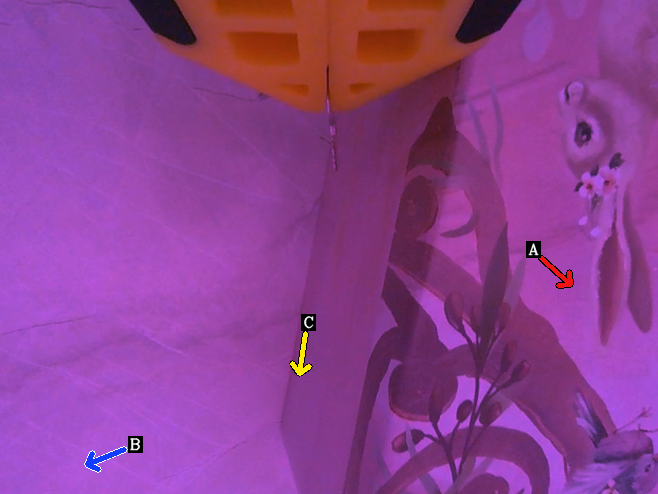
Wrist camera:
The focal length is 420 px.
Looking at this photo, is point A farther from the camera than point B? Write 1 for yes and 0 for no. 0
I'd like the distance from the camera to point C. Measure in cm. Depth: 14.7 cm.
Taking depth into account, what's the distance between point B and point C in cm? Roughly 7.9 cm in a straight line.
